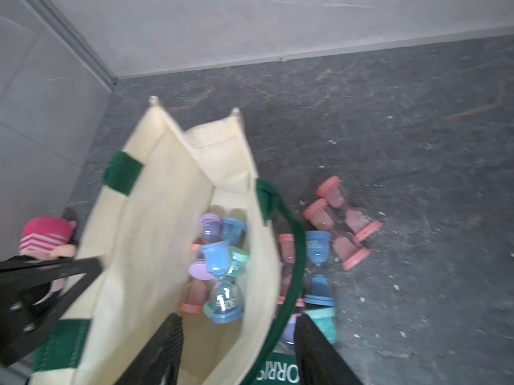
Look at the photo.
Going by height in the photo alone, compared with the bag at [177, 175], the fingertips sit lower.
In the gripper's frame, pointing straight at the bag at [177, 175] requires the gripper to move down.
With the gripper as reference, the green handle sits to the right.
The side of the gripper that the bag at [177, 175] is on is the left.
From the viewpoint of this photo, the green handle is 197 millimetres away.
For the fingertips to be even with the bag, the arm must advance 222 millimetres.
